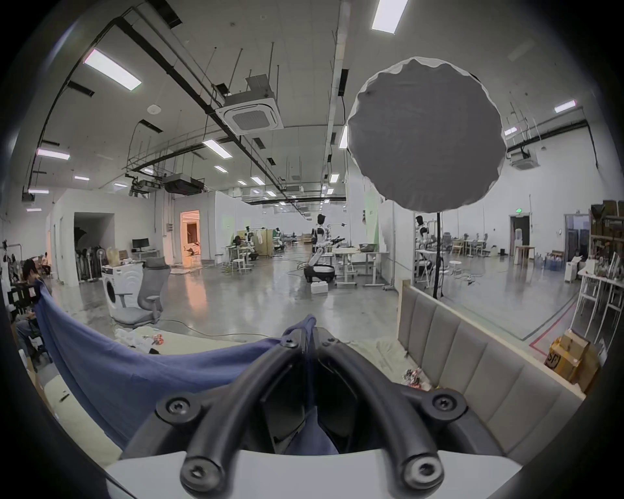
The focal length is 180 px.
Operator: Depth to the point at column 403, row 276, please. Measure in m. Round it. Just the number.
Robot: 2.8
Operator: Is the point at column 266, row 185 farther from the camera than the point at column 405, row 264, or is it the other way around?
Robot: point at column 266, row 185
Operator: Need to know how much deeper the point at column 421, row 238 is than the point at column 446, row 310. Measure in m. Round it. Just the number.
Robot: 3.7
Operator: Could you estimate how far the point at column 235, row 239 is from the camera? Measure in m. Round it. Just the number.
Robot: 6.1
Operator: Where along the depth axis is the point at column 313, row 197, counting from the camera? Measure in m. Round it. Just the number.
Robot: 7.0
